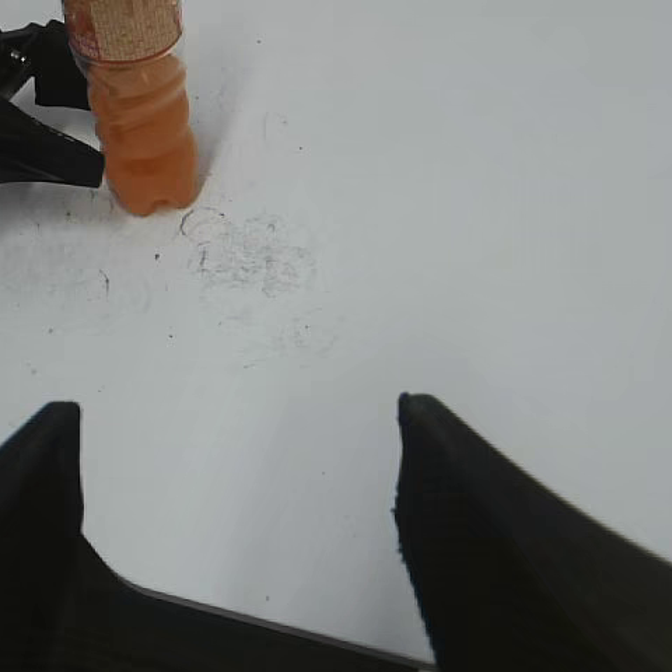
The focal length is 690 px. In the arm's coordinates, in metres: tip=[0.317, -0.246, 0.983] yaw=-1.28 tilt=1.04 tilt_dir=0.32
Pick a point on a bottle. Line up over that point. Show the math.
Bottle: at (123, 41)
Going straight down, the gripper lands at: (253, 653)
Gap right in the picture ≈ -0.054 m
Gap up in the picture ≈ 0.239 m
Picture right, in the arm's axes = (cos(yaw), sin(yaw)) = (cos(-1.28), sin(-1.28)) = (0.287, -0.958)
Picture up, in the arm's axes = (-sin(yaw), cos(yaw)) = (0.958, 0.287)
Move = gap right * picture right + gap up * picture up = -0.054 * (0.287, -0.958) + 0.239 * (0.958, 0.287) = (0.213, 0.120) m
Target = tip + move = (0.317, -0.246) + (0.213, 0.120) = (0.530, -0.126) m
Length of the move = sqrt(0.213^2 + 0.120^2) = 0.244 m
Lined up to begin with (within 0.02 m)? 0.244 >= 0.02, so no
